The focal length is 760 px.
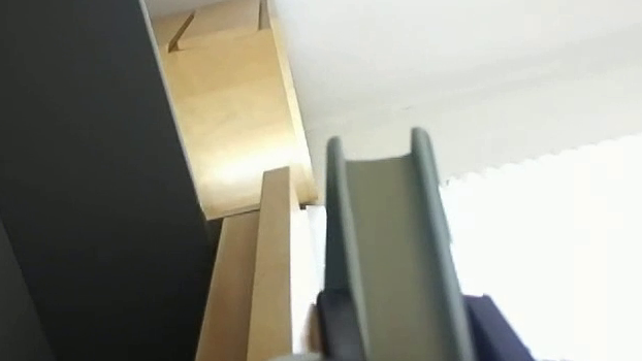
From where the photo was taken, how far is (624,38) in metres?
2.409

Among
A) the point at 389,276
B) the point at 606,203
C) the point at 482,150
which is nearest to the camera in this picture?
the point at 389,276

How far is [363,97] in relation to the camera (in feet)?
7.973

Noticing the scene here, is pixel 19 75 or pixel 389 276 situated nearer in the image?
pixel 389 276

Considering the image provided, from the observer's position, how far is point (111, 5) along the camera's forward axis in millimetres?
534

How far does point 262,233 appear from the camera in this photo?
494 mm

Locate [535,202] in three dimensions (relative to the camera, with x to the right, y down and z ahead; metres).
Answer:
(0.535, 0.060, 1.956)

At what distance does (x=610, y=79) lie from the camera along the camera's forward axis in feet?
7.964

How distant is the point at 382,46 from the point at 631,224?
0.936m

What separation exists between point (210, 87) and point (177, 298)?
129.2cm

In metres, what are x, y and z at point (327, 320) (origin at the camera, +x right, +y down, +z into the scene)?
(0.001, 0.028, 0.148)

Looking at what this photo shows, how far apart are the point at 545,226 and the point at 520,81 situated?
2.359 ft

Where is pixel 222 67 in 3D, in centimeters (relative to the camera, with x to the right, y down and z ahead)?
(-23.9, -26.9, 184.3)

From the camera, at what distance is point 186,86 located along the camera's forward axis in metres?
1.841

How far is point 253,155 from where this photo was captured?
6.264ft

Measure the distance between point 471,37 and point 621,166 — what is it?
618mm

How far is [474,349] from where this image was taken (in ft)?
0.484

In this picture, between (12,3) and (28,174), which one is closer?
(12,3)

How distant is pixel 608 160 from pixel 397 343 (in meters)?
2.043

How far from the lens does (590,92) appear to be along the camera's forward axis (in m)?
2.398

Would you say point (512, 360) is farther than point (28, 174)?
No

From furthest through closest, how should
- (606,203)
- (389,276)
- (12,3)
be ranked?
(606,203), (12,3), (389,276)
